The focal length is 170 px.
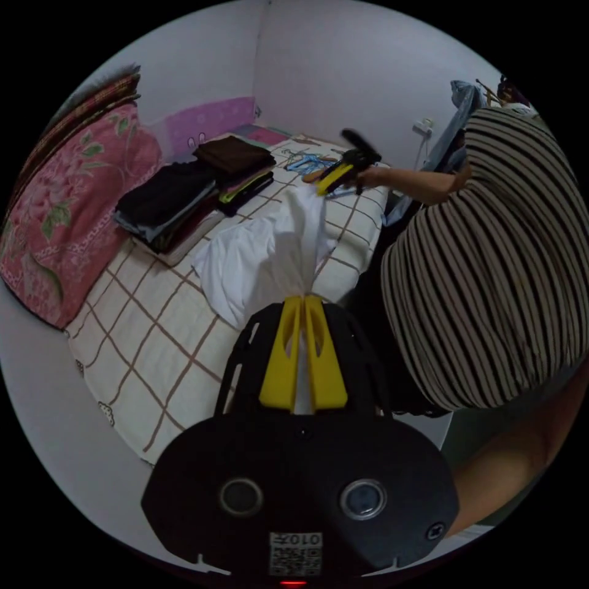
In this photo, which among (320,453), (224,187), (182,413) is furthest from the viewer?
(224,187)

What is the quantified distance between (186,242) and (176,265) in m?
0.093

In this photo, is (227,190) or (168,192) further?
(227,190)

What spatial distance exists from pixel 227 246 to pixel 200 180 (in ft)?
0.841

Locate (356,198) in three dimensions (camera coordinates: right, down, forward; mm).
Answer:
(333, -565, 827)

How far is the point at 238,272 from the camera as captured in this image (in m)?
0.550

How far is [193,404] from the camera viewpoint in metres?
0.374

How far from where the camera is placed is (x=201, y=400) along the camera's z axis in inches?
15.10

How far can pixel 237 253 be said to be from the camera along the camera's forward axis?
1.905 feet

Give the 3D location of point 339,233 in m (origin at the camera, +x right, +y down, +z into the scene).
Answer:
(0.182, -0.283, 0.687)

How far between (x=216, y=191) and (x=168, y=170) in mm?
224

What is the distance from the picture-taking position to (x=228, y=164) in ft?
1.698

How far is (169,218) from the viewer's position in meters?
0.395

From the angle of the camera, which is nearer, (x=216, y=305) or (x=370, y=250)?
(x=216, y=305)

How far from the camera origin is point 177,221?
1.433 ft

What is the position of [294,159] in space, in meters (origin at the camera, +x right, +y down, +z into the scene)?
(-0.018, -0.979, 0.962)

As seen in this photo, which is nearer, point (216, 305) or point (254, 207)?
point (216, 305)

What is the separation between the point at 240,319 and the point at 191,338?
6.43 inches

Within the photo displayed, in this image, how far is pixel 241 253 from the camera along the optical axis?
1.909ft

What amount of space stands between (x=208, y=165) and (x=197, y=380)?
76.0 cm

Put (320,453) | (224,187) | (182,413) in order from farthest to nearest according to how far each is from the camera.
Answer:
(224,187) > (182,413) > (320,453)

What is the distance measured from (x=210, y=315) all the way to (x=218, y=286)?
0.100 m

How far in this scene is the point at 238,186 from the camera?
0.599 meters
